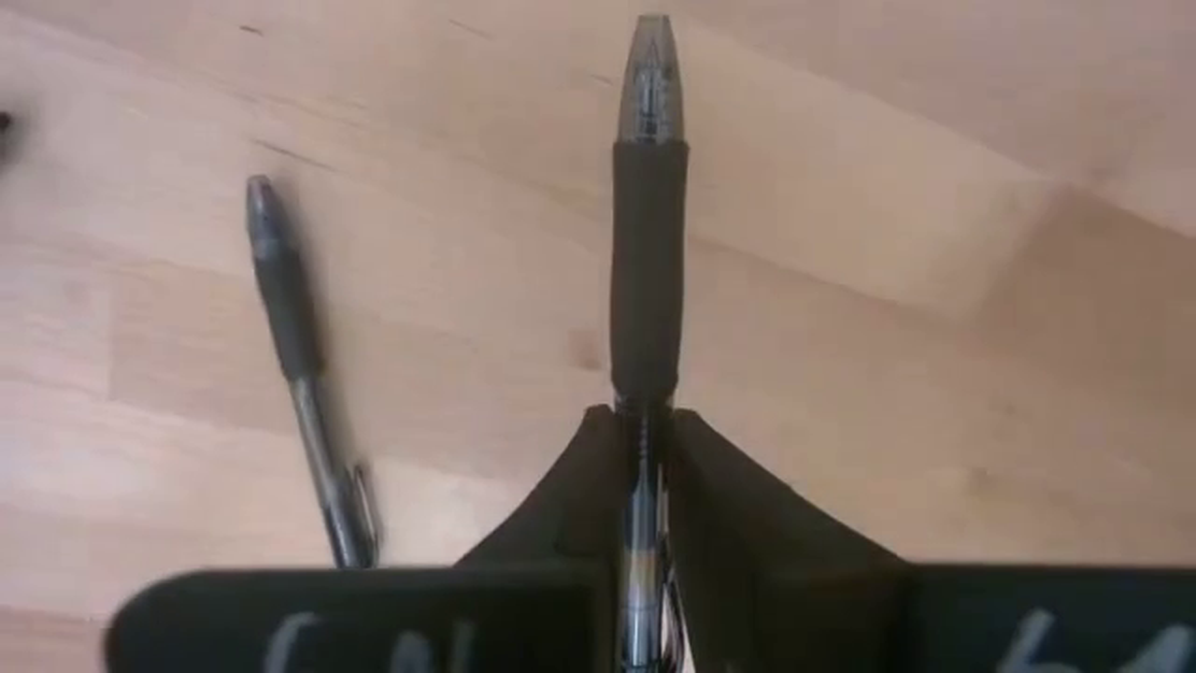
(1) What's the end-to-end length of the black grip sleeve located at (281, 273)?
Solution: 36 millimetres
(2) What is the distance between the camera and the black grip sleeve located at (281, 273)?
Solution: 150 millimetres
